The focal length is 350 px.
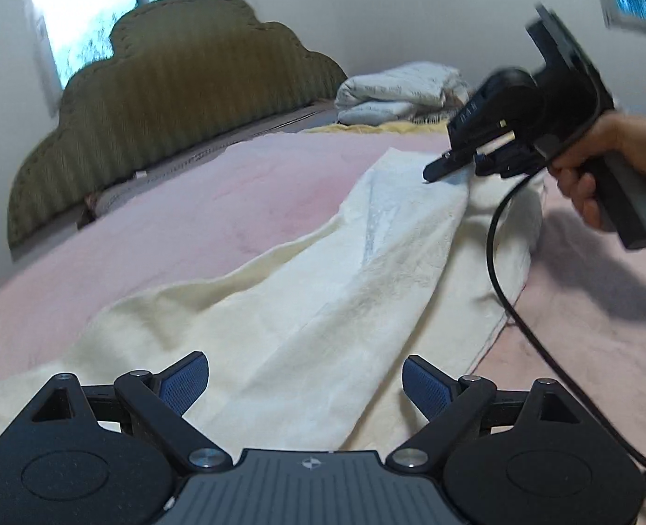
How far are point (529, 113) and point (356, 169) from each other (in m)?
0.301

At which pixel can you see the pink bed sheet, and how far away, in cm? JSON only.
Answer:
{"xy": [151, 242], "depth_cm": 42.3}

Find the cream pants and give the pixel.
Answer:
(314,289)

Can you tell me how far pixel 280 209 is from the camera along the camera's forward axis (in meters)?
0.404

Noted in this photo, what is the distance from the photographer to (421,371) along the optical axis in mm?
121

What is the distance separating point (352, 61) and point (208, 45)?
1009 millimetres

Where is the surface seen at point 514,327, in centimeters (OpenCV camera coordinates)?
(11.3, 3.7, 17.9)

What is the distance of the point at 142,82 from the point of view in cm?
115.9

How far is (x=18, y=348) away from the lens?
0.895 feet

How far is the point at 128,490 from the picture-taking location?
44 mm

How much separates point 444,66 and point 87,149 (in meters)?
1.362

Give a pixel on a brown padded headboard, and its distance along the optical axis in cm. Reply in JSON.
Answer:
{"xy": [165, 103], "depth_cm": 126.0}

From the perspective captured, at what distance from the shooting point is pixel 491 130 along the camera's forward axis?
0.697 feet

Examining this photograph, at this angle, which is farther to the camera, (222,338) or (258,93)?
(258,93)

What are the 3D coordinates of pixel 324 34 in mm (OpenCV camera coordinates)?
(25, -1403, 1795)

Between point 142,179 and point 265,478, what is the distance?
1.270 m

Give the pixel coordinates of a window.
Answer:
[81,10]

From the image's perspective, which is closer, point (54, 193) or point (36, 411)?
point (36, 411)

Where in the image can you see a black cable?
(491, 263)

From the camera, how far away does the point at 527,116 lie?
0.186m

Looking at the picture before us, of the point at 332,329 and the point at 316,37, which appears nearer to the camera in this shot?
the point at 332,329

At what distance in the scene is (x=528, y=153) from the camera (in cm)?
20.6
